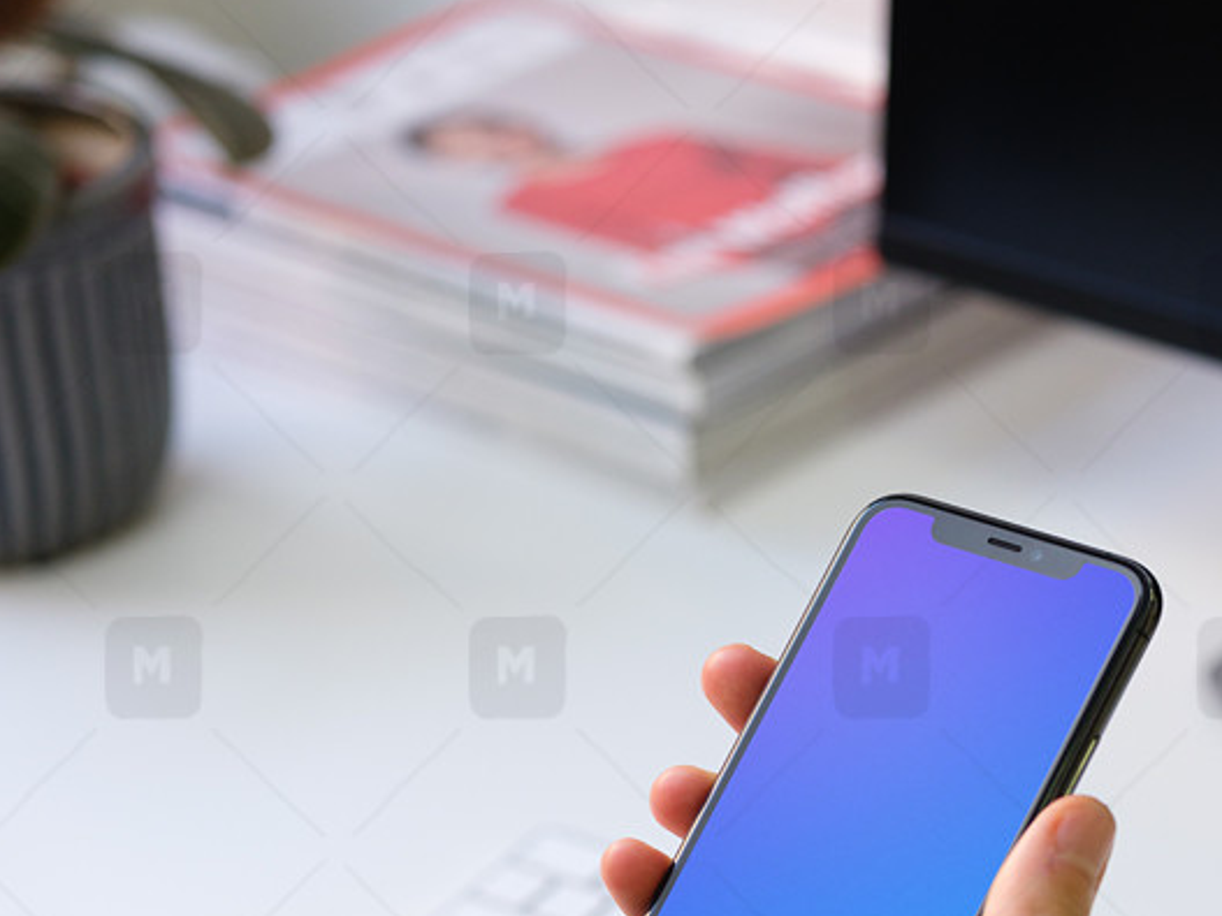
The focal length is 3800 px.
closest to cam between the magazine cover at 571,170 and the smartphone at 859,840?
the smartphone
